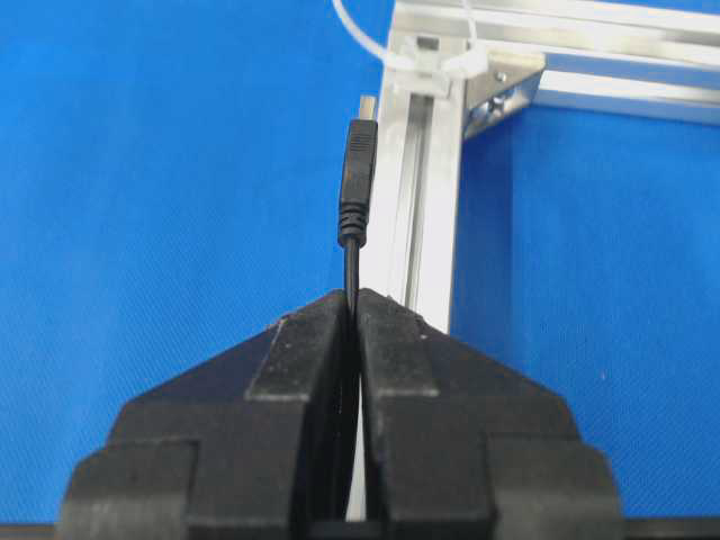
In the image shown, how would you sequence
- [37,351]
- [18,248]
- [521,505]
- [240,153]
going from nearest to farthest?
[521,505] < [37,351] < [18,248] < [240,153]

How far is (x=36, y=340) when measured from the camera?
23.2 centimetres

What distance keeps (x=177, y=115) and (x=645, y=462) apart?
0.673ft

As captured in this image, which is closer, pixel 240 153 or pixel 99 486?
pixel 99 486

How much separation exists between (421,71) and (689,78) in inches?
3.89

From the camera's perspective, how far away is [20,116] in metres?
0.281

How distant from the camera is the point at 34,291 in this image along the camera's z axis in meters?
0.241

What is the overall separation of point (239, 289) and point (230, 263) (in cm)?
1.1

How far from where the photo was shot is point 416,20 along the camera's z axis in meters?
0.267

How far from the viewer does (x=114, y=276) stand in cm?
24.5

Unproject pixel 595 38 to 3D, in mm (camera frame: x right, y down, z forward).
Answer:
(86, -86, 262)

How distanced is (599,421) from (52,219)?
194 mm

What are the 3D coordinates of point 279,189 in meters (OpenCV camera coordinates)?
(-0.027, -0.033, 0.265)

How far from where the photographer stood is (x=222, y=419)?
0.088 m

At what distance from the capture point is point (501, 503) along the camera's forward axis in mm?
77

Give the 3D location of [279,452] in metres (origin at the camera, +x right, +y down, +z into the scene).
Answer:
(-0.008, 0.019, 0.082)

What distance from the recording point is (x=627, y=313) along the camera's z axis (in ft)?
0.786

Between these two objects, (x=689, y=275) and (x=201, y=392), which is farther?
(x=689, y=275)

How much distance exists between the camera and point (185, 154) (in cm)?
27.3

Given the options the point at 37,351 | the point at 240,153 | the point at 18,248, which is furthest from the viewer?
the point at 240,153

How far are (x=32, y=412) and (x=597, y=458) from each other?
7.41 inches

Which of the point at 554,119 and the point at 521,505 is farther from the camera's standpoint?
the point at 554,119

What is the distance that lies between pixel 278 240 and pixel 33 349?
86 millimetres
